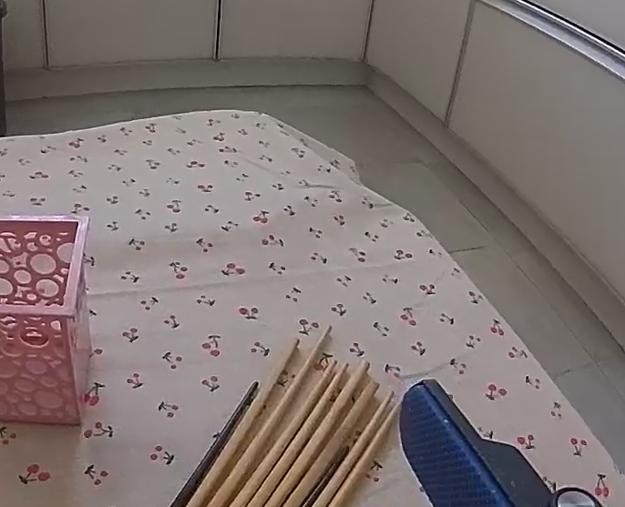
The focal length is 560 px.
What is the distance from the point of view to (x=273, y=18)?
50.36 inches

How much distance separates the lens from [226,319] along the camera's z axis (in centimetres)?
39.1

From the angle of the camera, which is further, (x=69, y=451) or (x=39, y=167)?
(x=39, y=167)

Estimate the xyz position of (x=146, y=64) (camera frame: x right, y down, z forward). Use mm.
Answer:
(-378, -448, 1227)

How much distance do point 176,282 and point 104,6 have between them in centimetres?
95.7

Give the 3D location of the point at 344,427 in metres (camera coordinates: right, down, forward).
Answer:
(0.023, 0.104, 0.329)

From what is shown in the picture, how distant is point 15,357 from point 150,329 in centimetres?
12.5

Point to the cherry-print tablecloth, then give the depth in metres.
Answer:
[177, 222], 0.456 metres

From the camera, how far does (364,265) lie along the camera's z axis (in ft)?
1.54

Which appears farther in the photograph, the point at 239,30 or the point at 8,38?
the point at 239,30

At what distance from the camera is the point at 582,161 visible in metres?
0.85

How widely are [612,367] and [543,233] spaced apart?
0.949ft

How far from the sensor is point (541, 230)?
99.7cm

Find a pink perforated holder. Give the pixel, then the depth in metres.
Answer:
(17,318), 0.231 metres

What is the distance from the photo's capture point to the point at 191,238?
445 mm

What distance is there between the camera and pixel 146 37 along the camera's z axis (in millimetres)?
1185

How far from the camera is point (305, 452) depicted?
12.26 inches

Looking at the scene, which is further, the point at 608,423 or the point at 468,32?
the point at 468,32

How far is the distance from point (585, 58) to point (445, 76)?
0.40 metres
